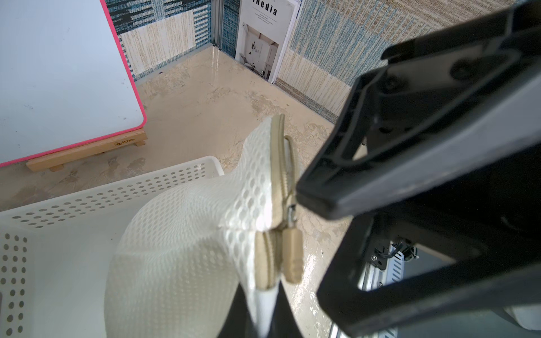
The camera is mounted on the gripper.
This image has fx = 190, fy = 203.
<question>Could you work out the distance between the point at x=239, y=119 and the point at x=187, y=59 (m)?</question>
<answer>0.291m or so.</answer>
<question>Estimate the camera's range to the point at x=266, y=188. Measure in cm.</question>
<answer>The depth is 7.9cm.</answer>
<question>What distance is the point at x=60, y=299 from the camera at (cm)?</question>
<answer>About 29.2cm.</answer>
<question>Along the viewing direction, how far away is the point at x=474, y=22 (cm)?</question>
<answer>Depth: 7.6cm.</answer>
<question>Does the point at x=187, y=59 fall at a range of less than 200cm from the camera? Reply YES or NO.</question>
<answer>YES.</answer>
